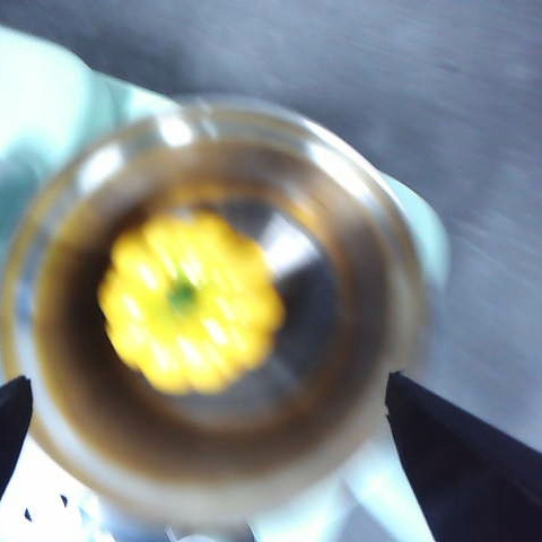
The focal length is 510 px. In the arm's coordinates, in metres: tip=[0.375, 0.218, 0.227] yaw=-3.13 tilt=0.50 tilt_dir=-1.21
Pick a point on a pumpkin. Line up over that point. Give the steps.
Pumpkin: at (190, 300)
Going straight down, the gripper lands at: (247, 364)
Error right in the picture ≈ -0.024 m
Error up in the picture ≈ 0.025 m
Picture right, in the arm's axes = (cos(yaw), sin(yaw)) = (cos(-3.13), sin(-3.13)) = (-1.000, -0.012)
Picture up, in the arm's axes = (-sin(yaw), cos(yaw)) = (0.012, -1.000)
Move = error right × picture right + error up × picture up = -0.024 × (-1.000, -0.012) + 0.025 × (0.012, -1.000) = (0.024, -0.025) m
Target = tip + move = (0.375, 0.218) + (0.024, -0.025) = (0.399, 0.193) m
Length of the move = √(0.024² + (-0.025)²) = 0.035 m
Already lined up (within 0.02 m)? 0.035 ≥ 0.02, so no
